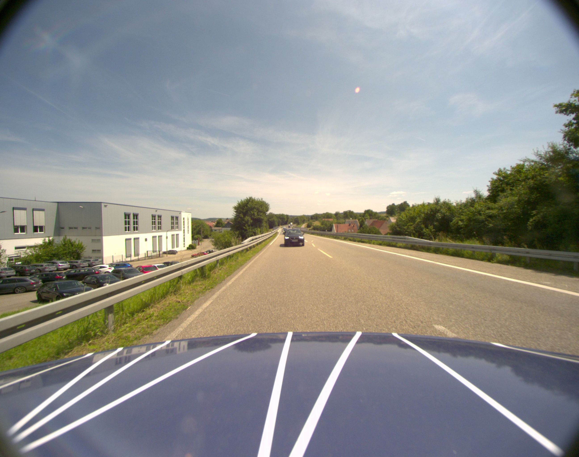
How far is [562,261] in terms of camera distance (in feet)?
23.4

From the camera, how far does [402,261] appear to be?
9.81 meters

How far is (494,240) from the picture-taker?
1556 cm

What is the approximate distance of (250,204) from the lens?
46042mm

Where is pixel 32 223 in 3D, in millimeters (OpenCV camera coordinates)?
(-53504, -1614, 42217)

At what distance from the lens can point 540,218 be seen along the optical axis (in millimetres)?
10055

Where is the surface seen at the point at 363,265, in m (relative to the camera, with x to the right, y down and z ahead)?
(3.14, 1.50, 8.72)

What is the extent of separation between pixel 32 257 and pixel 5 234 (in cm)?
1219

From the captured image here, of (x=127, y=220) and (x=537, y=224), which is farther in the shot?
(x=127, y=220)

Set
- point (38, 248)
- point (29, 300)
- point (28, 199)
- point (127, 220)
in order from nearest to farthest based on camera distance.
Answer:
point (29, 300)
point (38, 248)
point (28, 199)
point (127, 220)

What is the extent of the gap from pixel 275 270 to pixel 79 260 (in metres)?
48.0

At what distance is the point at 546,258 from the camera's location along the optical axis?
7.57 metres

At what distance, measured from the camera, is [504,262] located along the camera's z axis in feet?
29.9

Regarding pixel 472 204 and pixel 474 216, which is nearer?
pixel 474 216

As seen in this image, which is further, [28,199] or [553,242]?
[28,199]

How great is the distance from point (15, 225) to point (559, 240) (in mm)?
73243

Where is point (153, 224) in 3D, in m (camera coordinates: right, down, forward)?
(-43.93, -1.99, 64.97)

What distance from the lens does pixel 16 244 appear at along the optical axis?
39.8 metres

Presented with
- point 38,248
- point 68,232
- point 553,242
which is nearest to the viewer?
point 553,242

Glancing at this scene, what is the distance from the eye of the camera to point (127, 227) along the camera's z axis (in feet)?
181

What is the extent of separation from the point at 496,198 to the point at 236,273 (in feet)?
70.0

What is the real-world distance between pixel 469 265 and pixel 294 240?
12.0 meters

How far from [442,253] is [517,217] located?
4482 mm
